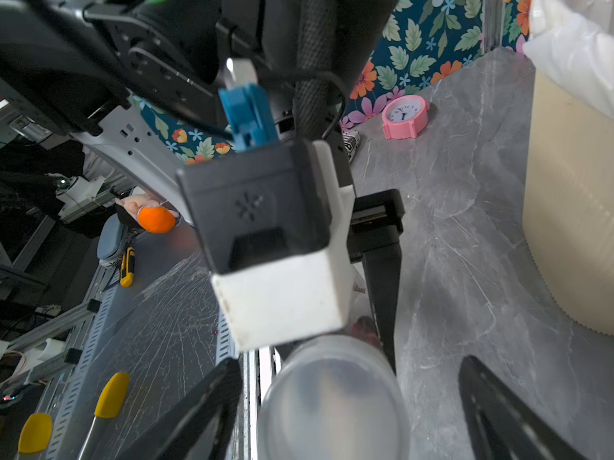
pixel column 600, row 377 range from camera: 246 millimetres
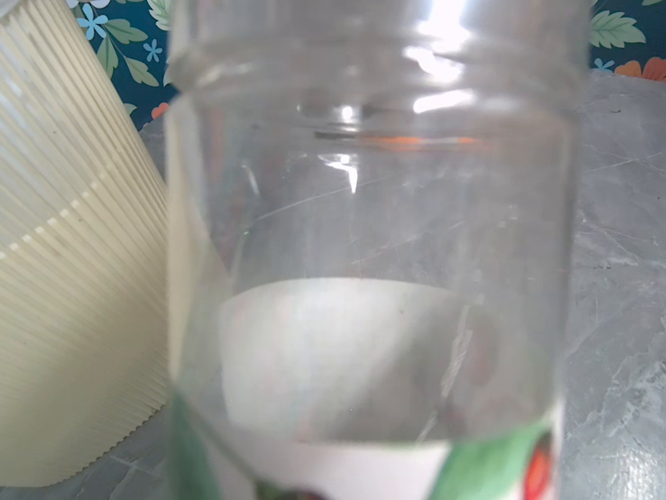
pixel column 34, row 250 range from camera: 191 millimetres
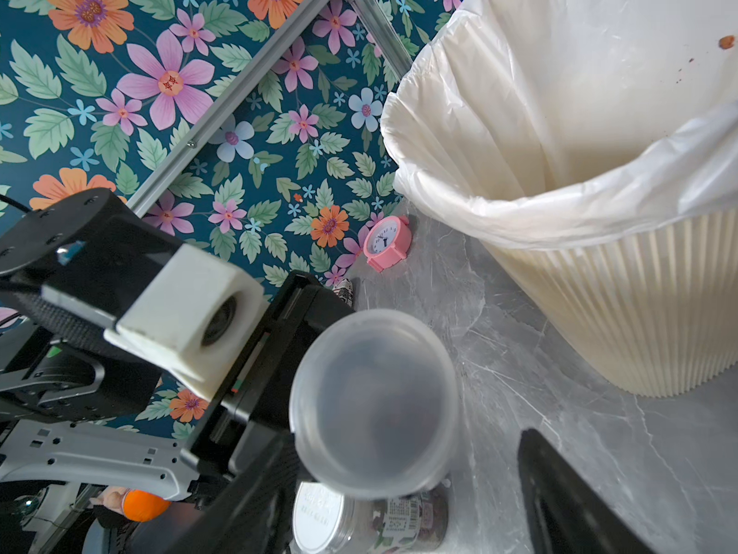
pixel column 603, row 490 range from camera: 273 millimetres
